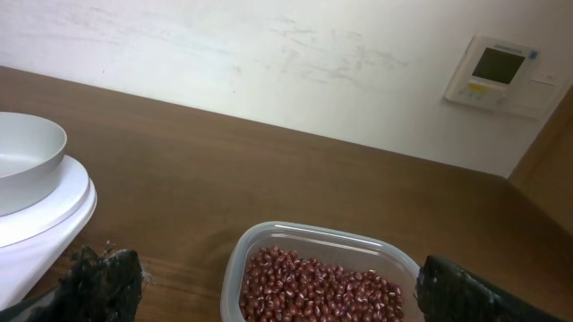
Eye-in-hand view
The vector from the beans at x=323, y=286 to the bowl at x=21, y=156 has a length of 32.4 cm.
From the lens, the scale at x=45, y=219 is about 25.0 cm away.
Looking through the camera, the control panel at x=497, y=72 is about 54.7 cm away.
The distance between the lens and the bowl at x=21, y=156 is 29.4 cm.
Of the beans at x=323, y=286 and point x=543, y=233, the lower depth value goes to the beans at x=323, y=286.
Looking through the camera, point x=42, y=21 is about 53.5 cm away.
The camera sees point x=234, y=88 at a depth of 58.7 cm.
